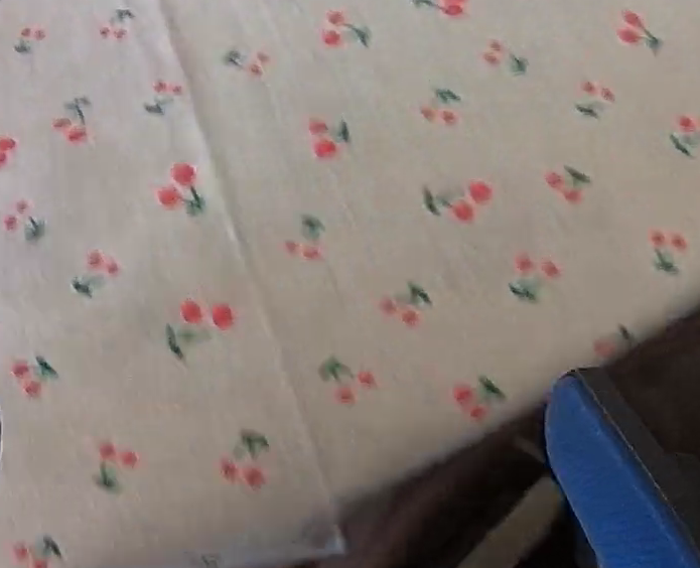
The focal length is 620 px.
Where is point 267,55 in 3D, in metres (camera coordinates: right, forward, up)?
(-0.027, 0.225, 0.074)

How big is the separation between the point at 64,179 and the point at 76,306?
4.4cm

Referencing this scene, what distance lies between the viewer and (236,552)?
0.180m

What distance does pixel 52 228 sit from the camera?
202mm

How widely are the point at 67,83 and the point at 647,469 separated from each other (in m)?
0.212

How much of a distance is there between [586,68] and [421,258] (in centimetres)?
8.8

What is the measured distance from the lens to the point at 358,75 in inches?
8.67

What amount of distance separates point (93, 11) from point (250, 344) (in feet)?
0.464

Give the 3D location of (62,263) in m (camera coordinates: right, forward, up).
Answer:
(-0.083, 0.197, 0.004)

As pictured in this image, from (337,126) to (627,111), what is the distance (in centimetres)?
9.3

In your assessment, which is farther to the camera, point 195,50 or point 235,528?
point 195,50

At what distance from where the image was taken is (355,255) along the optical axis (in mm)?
197

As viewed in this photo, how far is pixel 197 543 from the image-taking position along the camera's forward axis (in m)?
0.174

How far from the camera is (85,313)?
0.191m

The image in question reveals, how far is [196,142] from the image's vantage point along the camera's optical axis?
21.2 cm

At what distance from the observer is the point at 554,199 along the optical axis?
0.201 meters

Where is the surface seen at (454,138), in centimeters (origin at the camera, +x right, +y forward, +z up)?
(3.2, 21.0, 4.3)

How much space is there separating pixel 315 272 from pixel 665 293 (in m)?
0.099

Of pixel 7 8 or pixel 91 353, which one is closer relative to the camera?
pixel 91 353

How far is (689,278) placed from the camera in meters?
0.192

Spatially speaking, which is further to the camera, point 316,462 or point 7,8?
point 7,8
